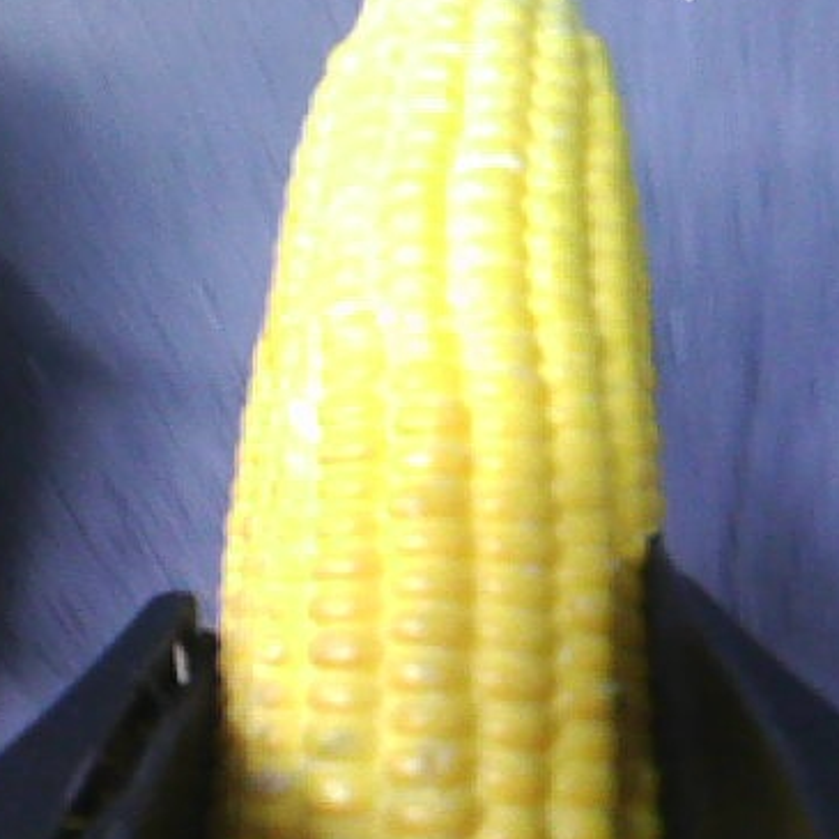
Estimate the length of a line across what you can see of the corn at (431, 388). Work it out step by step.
Real size ≈ 4.0 cm
Endpoints: (251, 388), (653, 388)
Size in pixels = 653 - 251 = 402 px
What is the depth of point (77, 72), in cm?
32.8
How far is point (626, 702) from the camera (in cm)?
8.8
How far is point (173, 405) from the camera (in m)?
0.273
